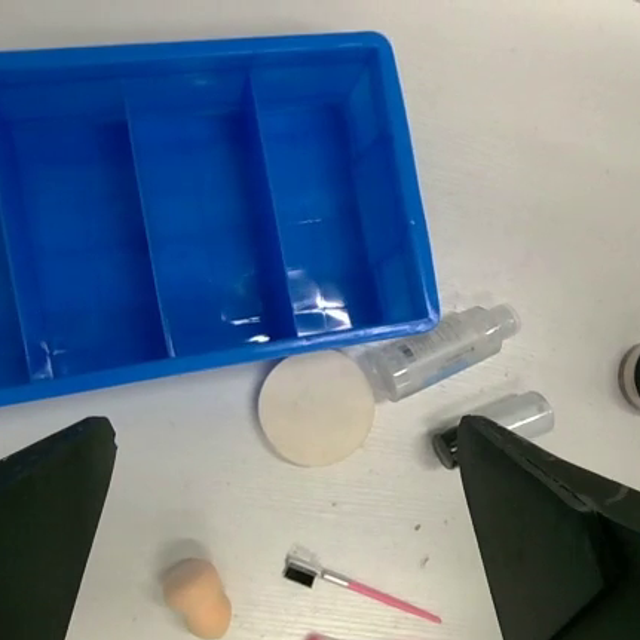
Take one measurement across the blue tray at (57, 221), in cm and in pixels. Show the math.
Physical span ~ 19.4 cm
Edge pixels: (90, 48), (141, 379)
Apparent span = sqrt((141 - 90)**2 + (379 - 48)**2) = 335 px
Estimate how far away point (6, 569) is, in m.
0.10
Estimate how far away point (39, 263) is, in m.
0.40
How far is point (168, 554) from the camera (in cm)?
41.6
